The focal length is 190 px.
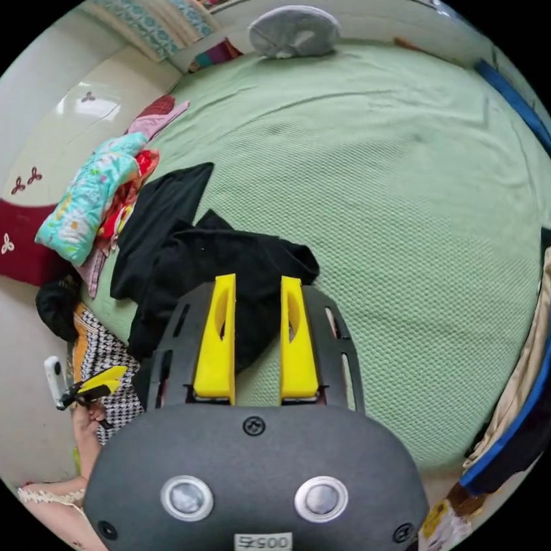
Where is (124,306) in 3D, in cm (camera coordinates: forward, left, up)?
(41.1, 42.1, -8.3)

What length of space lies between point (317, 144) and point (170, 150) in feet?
1.767

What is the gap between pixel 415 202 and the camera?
22.1cm

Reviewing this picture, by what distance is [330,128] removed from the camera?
301 mm

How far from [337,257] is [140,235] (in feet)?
1.452

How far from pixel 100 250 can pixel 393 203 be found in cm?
83.2

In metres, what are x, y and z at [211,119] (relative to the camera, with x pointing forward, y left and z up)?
(0.468, 0.199, 0.519)

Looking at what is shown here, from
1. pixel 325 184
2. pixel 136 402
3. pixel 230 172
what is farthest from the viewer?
pixel 136 402

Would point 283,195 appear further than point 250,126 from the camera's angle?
No

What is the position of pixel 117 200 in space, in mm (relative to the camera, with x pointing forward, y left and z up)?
(480, 552, 274)

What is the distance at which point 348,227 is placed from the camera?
0.251 meters

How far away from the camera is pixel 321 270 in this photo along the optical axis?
252 millimetres

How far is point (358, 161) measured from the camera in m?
0.266

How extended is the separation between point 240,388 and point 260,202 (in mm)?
309

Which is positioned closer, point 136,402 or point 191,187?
point 191,187

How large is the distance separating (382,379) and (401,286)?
119 millimetres

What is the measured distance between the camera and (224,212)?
0.332 meters

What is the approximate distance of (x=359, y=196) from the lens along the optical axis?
25.4cm

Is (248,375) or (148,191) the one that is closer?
(248,375)

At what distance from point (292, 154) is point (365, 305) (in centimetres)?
29.2

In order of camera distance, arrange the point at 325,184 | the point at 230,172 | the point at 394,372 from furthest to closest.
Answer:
the point at 230,172 > the point at 325,184 > the point at 394,372

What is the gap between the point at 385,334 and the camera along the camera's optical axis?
205mm

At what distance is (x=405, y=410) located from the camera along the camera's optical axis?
0.547 feet
